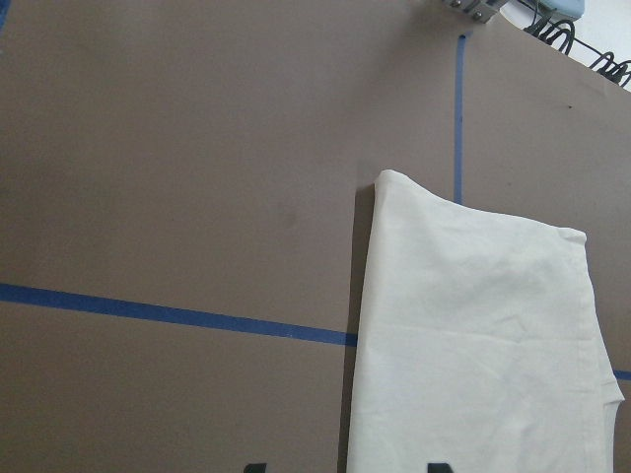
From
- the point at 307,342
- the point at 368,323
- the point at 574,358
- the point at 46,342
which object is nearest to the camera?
the point at 46,342

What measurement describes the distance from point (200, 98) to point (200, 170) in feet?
0.19

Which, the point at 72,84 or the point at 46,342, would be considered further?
the point at 72,84

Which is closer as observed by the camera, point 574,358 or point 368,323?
point 368,323

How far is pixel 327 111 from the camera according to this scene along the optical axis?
40.1cm

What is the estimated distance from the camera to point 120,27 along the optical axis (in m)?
0.33

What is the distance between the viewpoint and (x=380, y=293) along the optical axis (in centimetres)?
38.2

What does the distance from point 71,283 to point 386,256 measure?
23.9 centimetres

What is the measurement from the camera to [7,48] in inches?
11.56

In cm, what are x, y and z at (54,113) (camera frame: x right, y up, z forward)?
(-17.1, 8.2, 29.9)

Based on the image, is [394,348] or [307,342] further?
[394,348]

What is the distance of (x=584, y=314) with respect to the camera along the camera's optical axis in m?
0.49

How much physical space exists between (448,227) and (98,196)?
299mm

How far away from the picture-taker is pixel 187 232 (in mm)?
323

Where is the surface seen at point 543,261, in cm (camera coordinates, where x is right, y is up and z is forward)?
(24.2, -2.4, 48.8)

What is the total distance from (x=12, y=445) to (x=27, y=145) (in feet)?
0.58

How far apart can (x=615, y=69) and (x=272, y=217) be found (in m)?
0.69

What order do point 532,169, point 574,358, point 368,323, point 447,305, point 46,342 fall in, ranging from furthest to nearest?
point 532,169 → point 574,358 → point 447,305 → point 368,323 → point 46,342

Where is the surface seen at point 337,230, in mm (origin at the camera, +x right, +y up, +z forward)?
(18, 8, 381)

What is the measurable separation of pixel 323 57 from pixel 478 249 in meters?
0.23

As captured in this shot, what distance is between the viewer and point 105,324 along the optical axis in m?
0.29

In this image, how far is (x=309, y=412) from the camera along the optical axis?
33.6 cm

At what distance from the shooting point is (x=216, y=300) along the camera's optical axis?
322 mm
